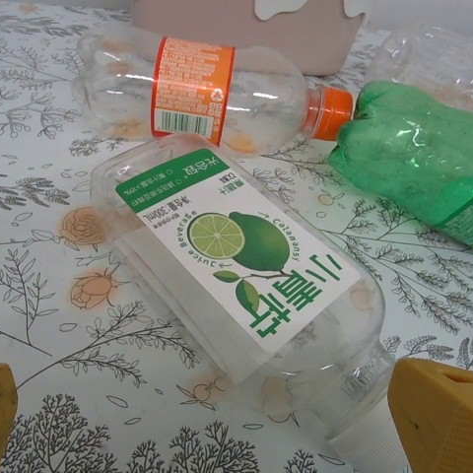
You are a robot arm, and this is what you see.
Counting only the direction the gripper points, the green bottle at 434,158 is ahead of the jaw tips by 12.6 centimetres.
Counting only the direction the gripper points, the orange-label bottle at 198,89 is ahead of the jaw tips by 15.2 centimetres.
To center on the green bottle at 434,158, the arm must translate right.
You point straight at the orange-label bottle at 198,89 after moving 0.1 centimetres left and 5.4 centimetres up.
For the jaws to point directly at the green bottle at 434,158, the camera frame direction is up.
